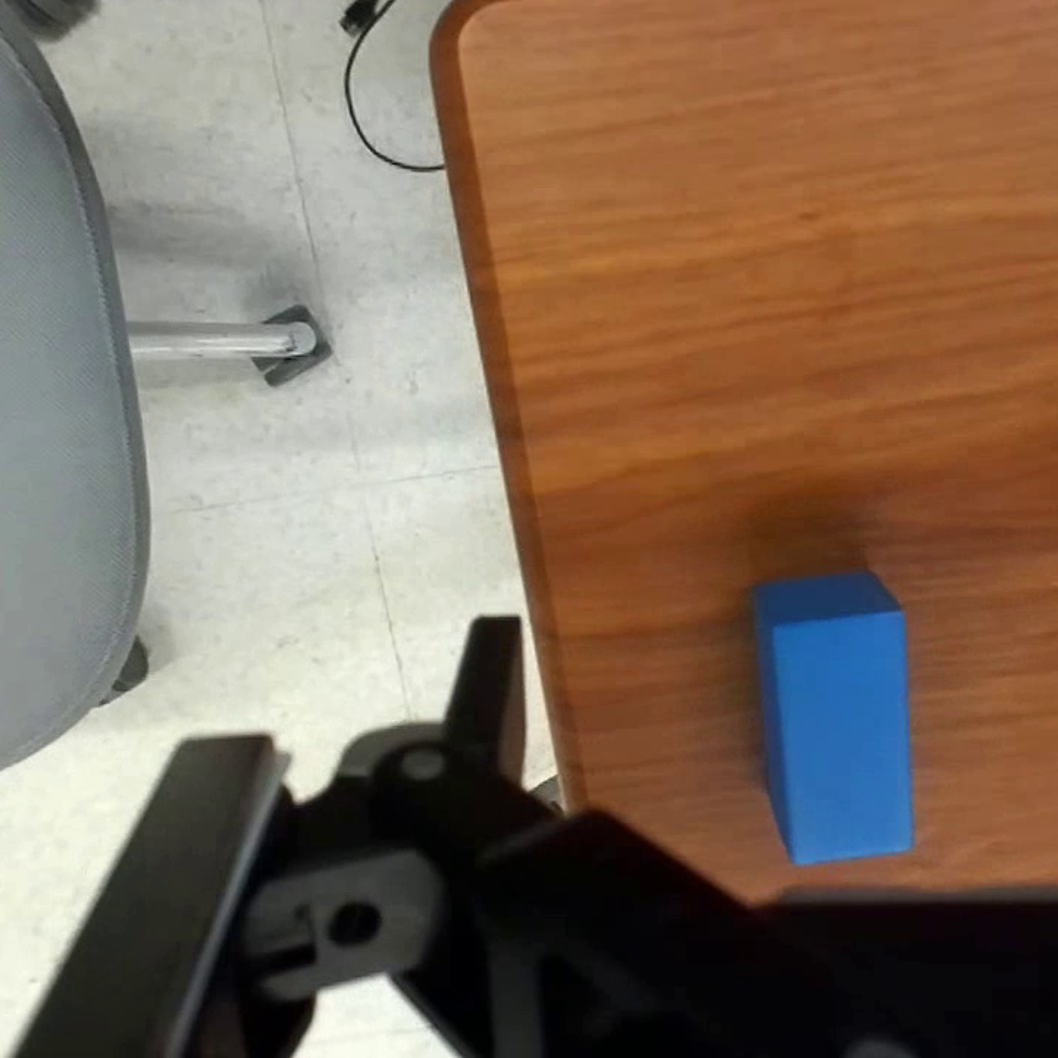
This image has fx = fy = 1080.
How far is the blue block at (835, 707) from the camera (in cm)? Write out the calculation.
Real size ≈ 6.6 cm
Edge pixels: (825, 576), (848, 857)
Apparent size = √((848 - 825)² + (857 - 576)²) = 282 px
Distance = focal length · real size / apparent size = 1080 · 6.6 / 282 = 25.3 cm
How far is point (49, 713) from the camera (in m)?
0.584
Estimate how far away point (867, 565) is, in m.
0.263
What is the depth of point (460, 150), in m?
0.232
